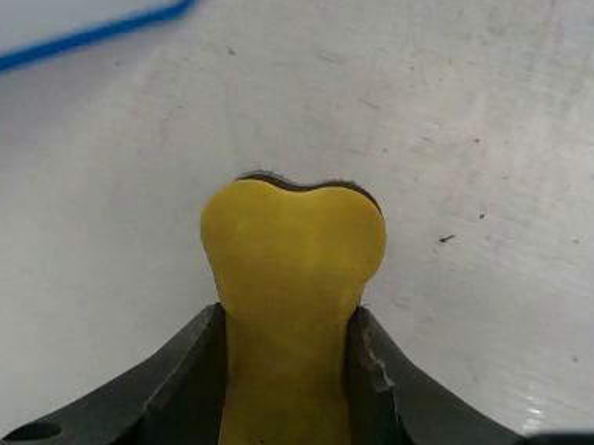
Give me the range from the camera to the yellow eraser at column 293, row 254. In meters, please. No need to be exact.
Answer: 0.13 m
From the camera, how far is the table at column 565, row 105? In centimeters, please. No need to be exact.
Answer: 21 cm
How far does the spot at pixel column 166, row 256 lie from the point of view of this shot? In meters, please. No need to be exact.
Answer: 0.24 m
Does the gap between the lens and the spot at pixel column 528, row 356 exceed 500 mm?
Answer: No
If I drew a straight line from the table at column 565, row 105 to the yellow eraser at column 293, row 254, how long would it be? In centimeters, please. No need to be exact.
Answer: 14 cm
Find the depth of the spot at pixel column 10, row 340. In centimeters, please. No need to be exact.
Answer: 25 cm
